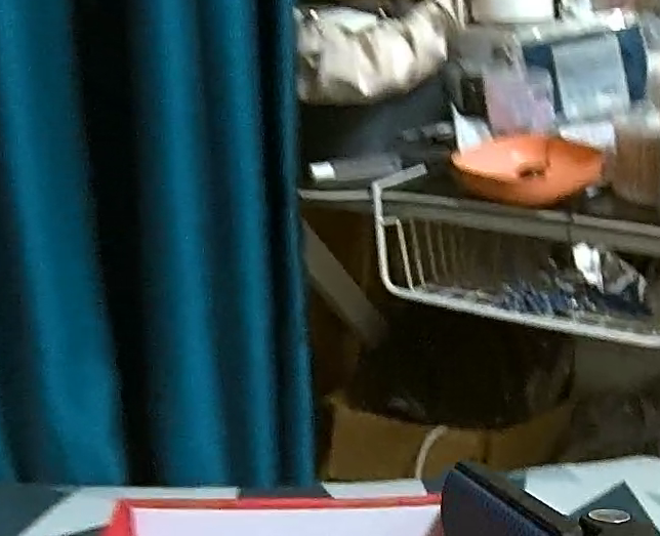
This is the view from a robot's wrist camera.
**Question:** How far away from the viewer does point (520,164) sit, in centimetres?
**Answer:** 78.1

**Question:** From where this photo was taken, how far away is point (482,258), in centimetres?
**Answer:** 84.4

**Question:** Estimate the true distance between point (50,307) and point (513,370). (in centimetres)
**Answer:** 72.8

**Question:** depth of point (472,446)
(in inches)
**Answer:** 41.6

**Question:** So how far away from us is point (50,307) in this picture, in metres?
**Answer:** 0.655

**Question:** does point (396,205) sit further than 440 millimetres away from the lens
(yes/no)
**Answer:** yes

